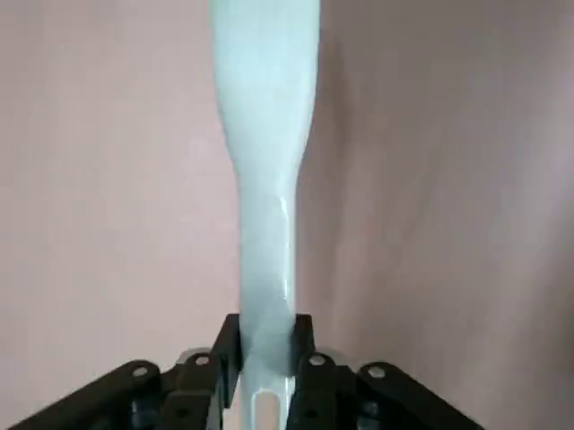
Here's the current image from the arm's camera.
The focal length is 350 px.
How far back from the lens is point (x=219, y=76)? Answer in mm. 128
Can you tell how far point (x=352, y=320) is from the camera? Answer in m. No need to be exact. 0.37
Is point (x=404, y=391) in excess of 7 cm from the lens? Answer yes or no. yes
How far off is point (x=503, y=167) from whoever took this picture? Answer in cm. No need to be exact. 30
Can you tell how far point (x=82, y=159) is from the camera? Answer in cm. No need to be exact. 31
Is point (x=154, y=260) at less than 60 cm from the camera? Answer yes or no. yes
